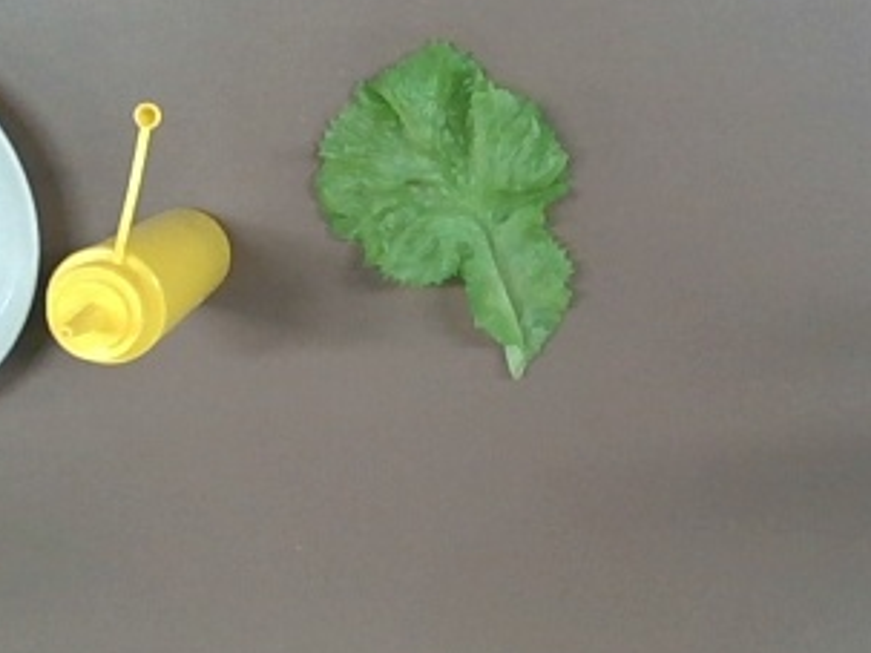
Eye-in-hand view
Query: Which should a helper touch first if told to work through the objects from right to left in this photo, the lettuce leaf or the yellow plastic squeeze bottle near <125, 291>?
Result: the lettuce leaf
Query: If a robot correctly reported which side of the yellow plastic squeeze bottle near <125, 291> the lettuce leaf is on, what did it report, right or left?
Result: right
